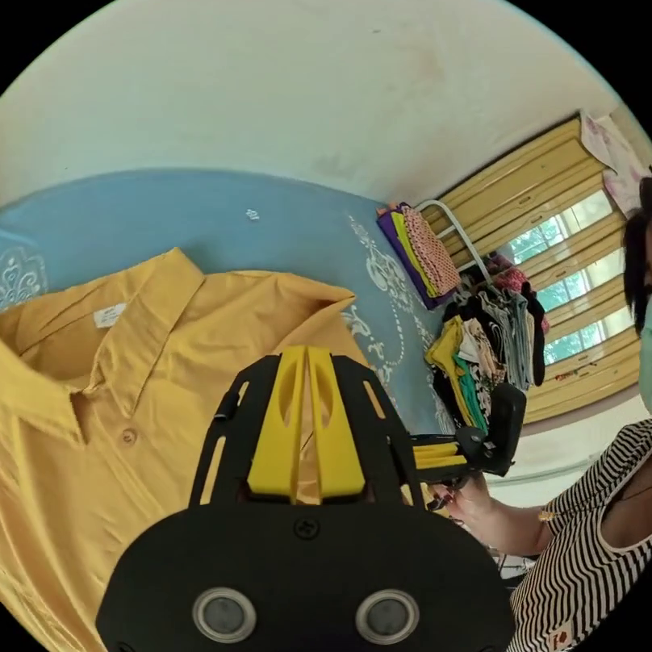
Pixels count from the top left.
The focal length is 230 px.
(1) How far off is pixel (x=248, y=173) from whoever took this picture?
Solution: Approx. 381mm.
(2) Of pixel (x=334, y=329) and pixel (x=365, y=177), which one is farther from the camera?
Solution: Pixel (x=365, y=177).
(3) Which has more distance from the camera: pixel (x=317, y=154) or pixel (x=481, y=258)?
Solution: Pixel (x=481, y=258).
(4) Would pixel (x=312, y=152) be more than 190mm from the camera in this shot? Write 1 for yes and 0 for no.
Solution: 1
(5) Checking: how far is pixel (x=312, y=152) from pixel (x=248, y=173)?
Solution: Approx. 168mm.
